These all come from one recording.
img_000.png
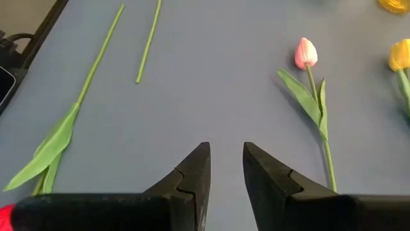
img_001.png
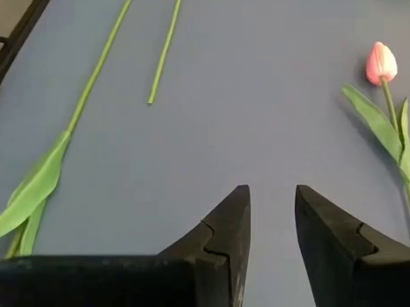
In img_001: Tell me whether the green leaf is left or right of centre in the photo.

Left

